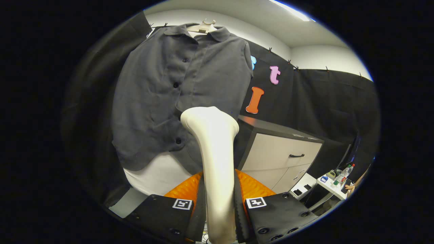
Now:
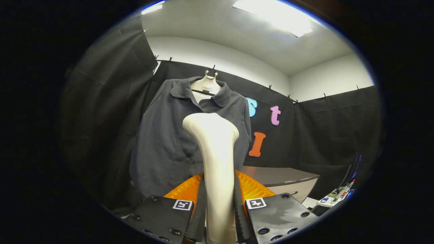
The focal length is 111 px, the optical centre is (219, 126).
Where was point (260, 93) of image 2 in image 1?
[259, 52]
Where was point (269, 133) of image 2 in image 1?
[267, 90]
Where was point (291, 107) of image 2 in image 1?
[291, 71]
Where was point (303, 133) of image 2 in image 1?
[303, 98]
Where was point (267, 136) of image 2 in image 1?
[265, 92]
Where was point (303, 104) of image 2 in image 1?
[304, 71]
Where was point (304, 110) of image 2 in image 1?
[305, 77]
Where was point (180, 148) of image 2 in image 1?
[168, 79]
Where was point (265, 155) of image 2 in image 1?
[262, 113]
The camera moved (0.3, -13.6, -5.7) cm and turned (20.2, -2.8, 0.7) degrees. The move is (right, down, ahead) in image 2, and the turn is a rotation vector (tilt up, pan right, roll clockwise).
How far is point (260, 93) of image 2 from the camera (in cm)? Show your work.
In image 1: (259, 52)
Lens distortion: too large to triangulate
Depth ≈ 126.4 cm
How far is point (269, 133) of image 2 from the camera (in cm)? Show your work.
In image 1: (267, 90)
Lens distortion: too large to triangulate
Depth ≈ 120.4 cm
